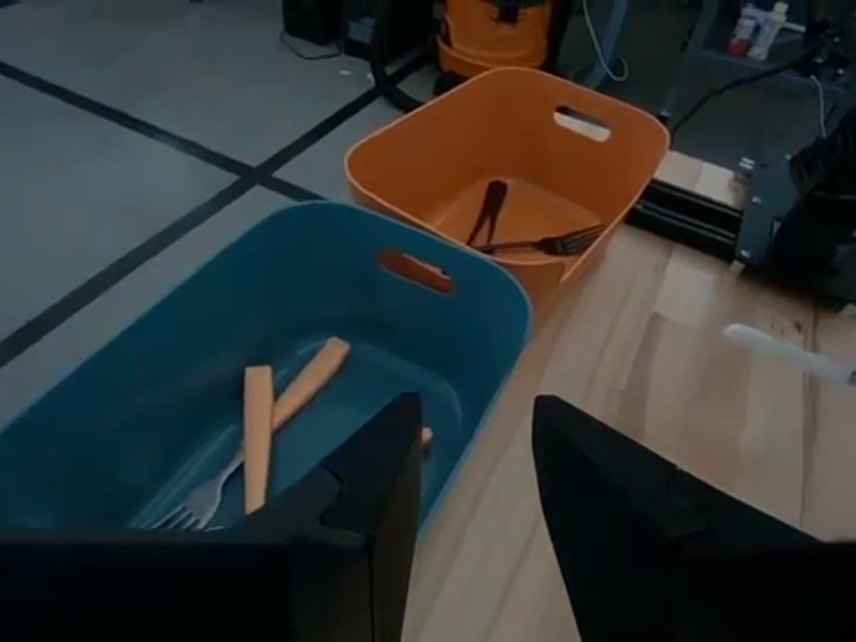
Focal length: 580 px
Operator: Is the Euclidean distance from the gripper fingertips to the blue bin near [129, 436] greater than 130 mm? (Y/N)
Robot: Y
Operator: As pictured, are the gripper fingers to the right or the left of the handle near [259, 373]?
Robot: right
